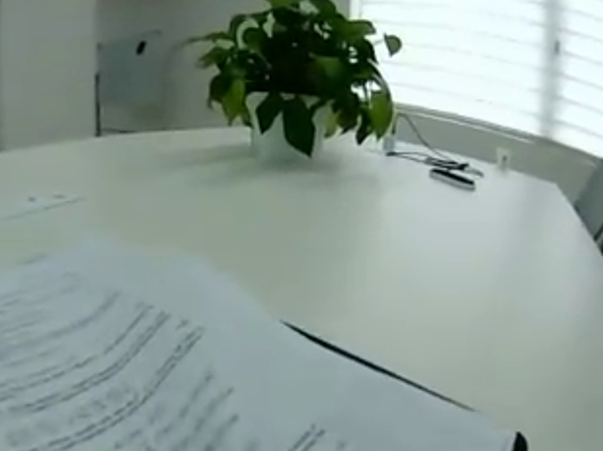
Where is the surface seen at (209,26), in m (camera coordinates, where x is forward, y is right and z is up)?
(2.827, -0.615, 1.539)

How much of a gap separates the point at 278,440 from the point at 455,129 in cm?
227.9

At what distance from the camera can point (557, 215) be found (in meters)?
0.753

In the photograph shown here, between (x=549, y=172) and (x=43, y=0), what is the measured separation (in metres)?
3.177

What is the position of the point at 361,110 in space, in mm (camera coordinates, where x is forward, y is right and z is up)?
(806, 128, 233)

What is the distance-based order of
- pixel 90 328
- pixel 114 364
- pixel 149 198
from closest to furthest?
pixel 114 364, pixel 90 328, pixel 149 198

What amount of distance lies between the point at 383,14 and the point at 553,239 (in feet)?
6.963

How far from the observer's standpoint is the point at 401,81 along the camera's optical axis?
7.454 ft

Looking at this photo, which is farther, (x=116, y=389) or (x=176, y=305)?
(x=176, y=305)

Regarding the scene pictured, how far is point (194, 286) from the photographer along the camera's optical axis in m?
0.236

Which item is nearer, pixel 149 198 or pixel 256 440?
pixel 256 440

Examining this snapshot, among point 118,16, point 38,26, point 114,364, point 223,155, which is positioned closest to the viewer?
point 114,364

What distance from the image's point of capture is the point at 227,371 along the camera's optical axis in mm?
160

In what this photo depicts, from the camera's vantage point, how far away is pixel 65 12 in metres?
2.206

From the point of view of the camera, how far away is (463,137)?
2.126 m

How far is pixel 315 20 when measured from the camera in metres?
0.724

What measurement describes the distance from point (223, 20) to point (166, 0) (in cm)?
68.0

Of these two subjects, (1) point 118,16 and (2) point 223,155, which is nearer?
(2) point 223,155

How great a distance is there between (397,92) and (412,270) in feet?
7.201

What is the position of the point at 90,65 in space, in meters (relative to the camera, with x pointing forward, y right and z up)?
(2.528, -1.433, 1.216)

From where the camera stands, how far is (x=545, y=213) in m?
0.736

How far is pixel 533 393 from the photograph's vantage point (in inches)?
7.31

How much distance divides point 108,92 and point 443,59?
274.6cm
